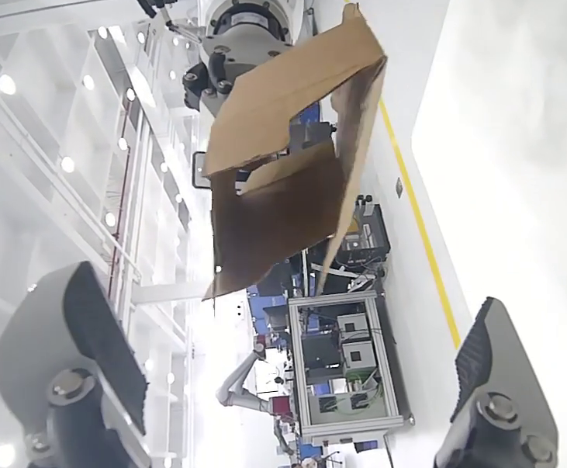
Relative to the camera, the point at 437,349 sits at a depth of 2.2 metres.
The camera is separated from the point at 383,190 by 3.1 metres.
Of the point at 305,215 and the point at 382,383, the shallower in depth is the point at 305,215.
